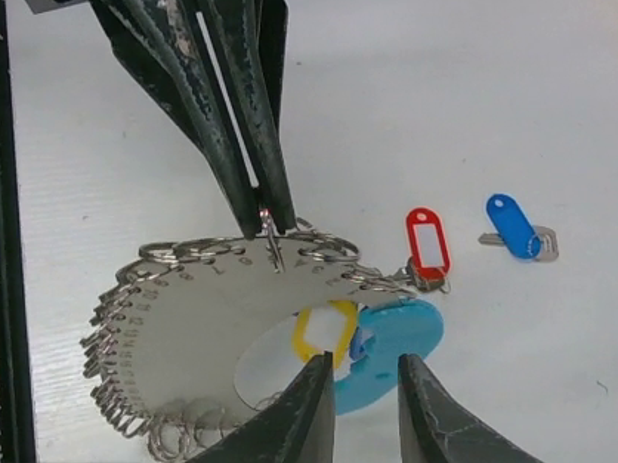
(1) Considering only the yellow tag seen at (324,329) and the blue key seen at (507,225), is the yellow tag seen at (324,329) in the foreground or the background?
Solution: the foreground
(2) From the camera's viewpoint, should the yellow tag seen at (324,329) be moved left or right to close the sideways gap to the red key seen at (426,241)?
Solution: right
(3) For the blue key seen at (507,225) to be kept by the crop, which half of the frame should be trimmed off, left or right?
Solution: left
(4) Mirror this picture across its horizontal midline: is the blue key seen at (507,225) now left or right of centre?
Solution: right
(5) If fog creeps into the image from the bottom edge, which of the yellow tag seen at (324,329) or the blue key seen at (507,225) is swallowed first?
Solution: the yellow tag
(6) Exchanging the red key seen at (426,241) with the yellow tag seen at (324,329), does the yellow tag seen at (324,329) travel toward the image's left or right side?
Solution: right
